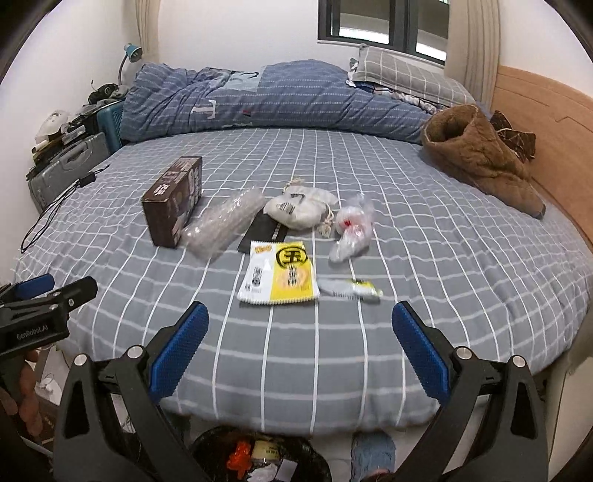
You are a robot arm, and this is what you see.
Give me the depth of point 204,241. Reply in plain English. The depth is 29.8 centimetres.
What distance is point 246,49 from the camera at? Reply in plain English. About 90.5 centimetres from the camera.
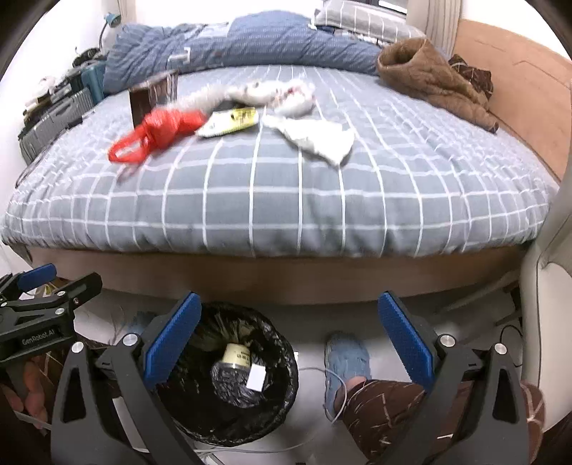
Give me the depth of point 442,185. Reply in plain English. The depth is 23.4 centimetres.
What distance is point 362,341 from the camera at? Reply in plain English. About 58.1 centimetres from the camera.
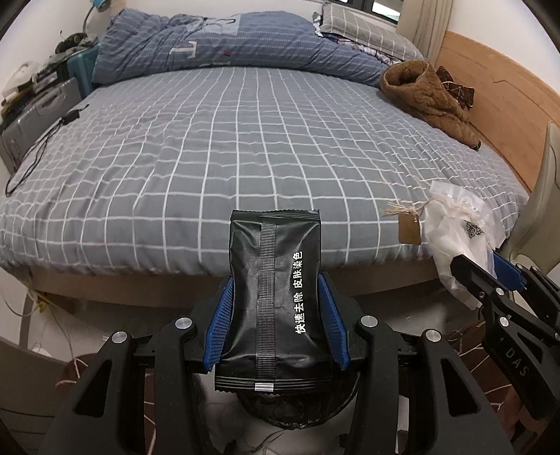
Give me the depth of point 307,124. Reply in plain English. The depth is 45.2 centimetres.
What distance is point 273,277 from the camera at? Reply in plain English. About 11.9 centimetres from the camera.
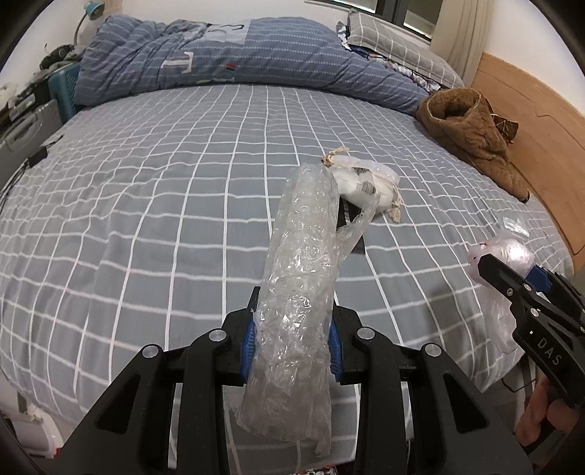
Give me the depth of point 392,156. Reply in plain English. The depth is 40.9 centimetres.
What distance is point 293,376 from the camera at? Reply in plain English. About 7.7 centimetres from the camera.
